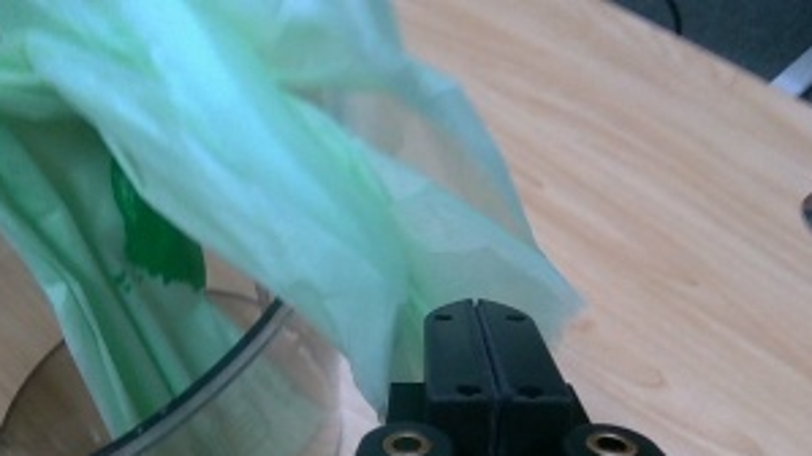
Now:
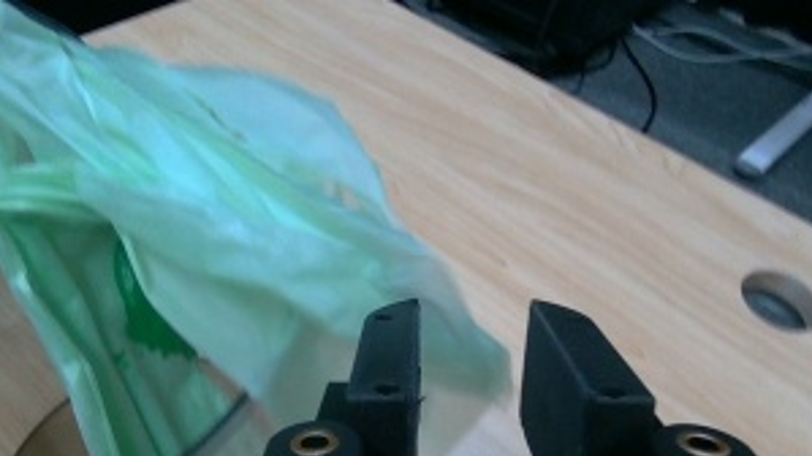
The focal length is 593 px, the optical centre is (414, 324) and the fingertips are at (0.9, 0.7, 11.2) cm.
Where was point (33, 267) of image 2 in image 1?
out of view
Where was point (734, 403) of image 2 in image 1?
[797, 333]
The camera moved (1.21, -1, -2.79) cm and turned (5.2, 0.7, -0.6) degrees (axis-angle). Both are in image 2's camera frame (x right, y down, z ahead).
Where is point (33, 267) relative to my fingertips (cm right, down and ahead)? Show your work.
Same point in image 1: out of view, so can't triangulate
Depth by eye ≈ 16.6 cm
Right of the camera = (x - centre x) * depth / focal length = (33 - 414) * 16.6 / 593 = -10.7 cm
Down from the camera = (y - centre y) * depth / focal length = (267 - 324) * 16.6 / 593 = -1.6 cm
From the fingertips = (right, down, depth) - fingertips = (-10.7, -1.6, 16.6) - (0.9, 0.7, 11.2) = (-11.6, -2.3, 5.4) cm
Would the fingertips close on that exact spot? no
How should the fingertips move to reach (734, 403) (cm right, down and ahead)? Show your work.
Same point in image 1: (797, 333)
Lens distortion: small
With the camera's turn undone = (797, 333) rotated by (-5.2, -0.7, 0.6) degrees = (789, 391)
Parallax in x = 789 - 734 = 55 px
Pixels from centre = 789 - 414 = 375 px
Depth = (focal length * move right - pixels from centre * move ahead) / parallax = (593 * 1.21 - 375 * (-2.79)) / 55 = (717.53 - (-1046.25)) / 55 = 1763.78 / 55 = 32.1 cm
Right of the camera = (x - centre x) * depth / focal length = (734 - 414) * 32.1 / 593 = 17.3 cm
Down from the camera = (y - centre y) * depth / focal length = (403 - 324) * 32.1 / 593 = 4.3 cm
From the fingertips = (right, down, depth) - fingertips = (17.3, 4.3, 32.1) - (0.9, 0.7, 11.2) = (16.4, 3.6, 20.9) cm
Would the fingertips close on that exact spot? no
